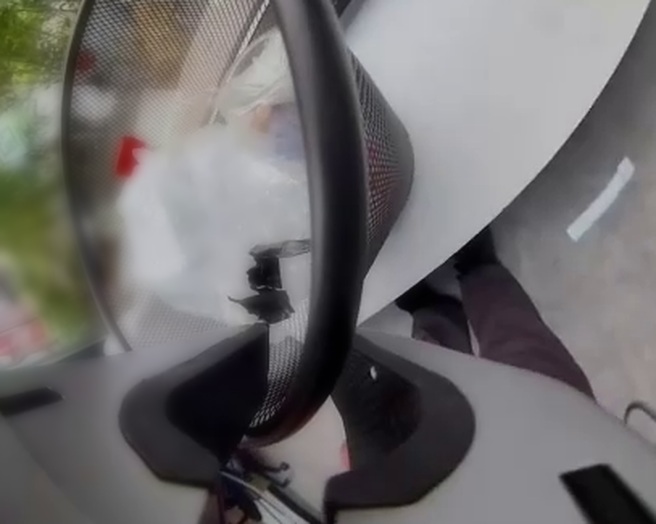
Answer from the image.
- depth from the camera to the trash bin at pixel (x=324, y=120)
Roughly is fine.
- 4 centimeters
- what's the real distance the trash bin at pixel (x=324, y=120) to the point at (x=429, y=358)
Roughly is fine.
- 8 centimeters
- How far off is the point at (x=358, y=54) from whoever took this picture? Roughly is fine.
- 23 centimeters
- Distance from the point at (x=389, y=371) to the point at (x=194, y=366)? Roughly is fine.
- 6 centimeters
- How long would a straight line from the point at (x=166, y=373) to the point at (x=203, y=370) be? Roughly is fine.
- 1 centimeter
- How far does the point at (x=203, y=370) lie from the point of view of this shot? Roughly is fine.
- 7 centimeters
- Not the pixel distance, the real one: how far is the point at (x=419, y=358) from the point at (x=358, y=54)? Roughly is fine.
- 32 centimeters
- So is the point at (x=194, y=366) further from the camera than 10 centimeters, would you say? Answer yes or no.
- no
